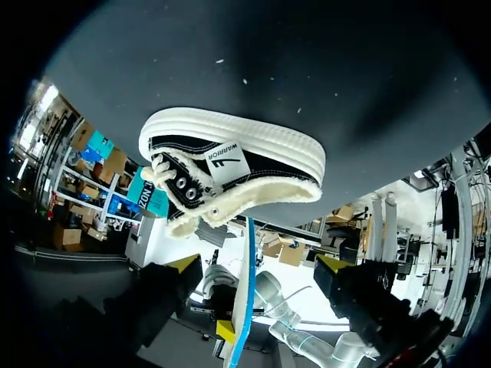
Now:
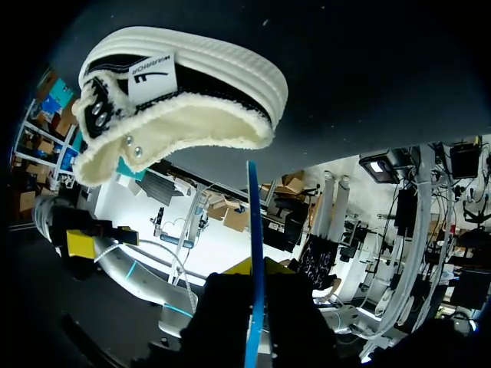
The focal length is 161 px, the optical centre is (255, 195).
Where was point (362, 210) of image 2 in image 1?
[412, 222]
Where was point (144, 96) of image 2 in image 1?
[226, 178]
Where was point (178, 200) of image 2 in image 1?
[231, 241]
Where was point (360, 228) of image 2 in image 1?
[413, 241]
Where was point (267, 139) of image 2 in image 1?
[317, 195]
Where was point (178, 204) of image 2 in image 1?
[232, 245]
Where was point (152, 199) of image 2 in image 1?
[205, 242]
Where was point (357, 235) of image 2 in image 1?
[411, 250]
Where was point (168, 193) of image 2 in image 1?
[221, 235]
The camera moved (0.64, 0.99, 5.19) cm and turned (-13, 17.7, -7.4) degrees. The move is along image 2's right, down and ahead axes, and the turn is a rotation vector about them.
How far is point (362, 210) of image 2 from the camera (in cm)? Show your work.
Match in image 1: (412, 222)
Lens distortion: too large to triangulate
Depth ~ 261.7 cm
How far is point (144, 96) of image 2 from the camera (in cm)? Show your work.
Match in image 1: (226, 178)
Lens distortion: too large to triangulate
Depth ~ 6.7 cm
